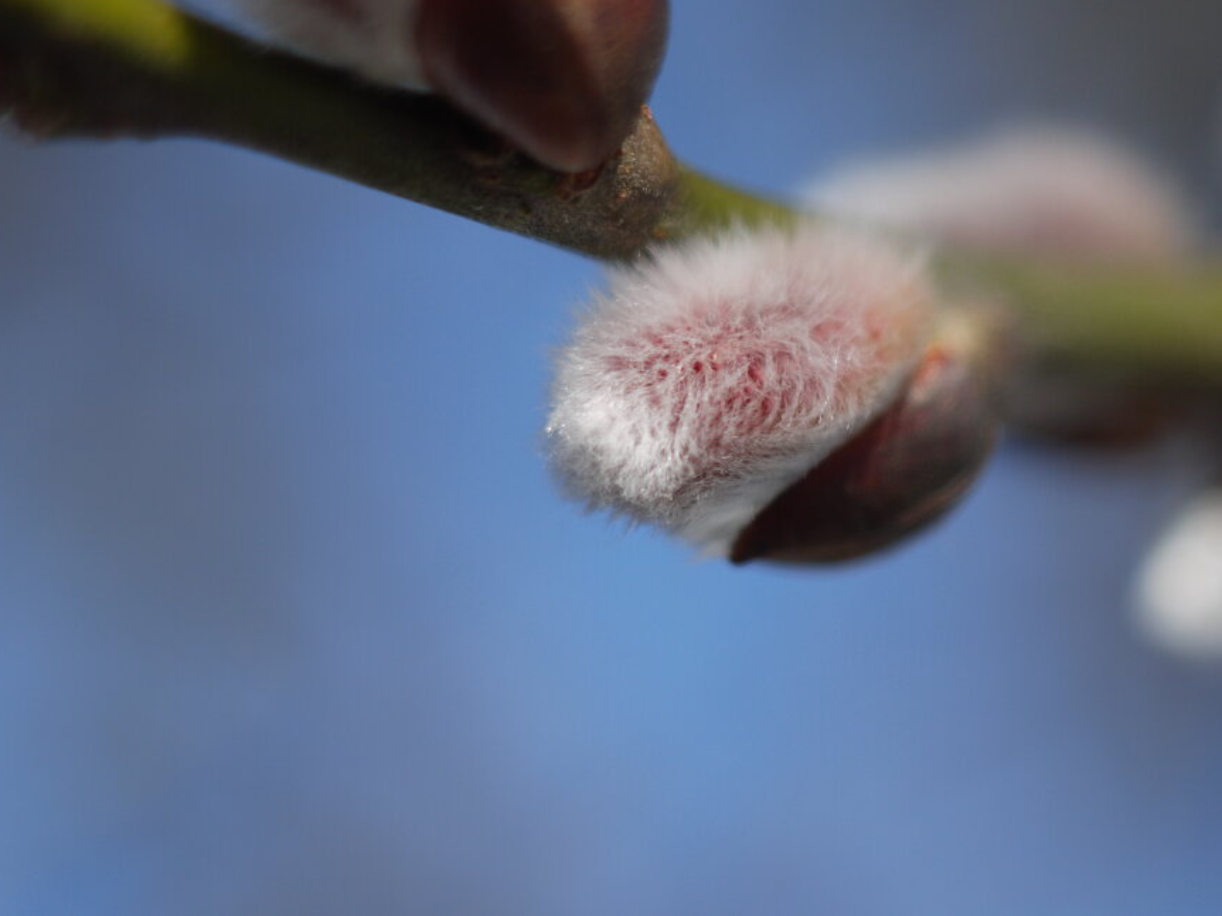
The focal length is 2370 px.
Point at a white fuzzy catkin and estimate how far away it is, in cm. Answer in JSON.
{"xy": [1021, 198], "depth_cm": 7.9}
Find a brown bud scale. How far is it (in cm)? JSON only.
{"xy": [545, 4], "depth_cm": 4.7}
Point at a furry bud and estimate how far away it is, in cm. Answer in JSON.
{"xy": [734, 373], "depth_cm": 5.0}
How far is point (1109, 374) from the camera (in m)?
0.071
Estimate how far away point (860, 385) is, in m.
0.052
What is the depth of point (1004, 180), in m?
0.079
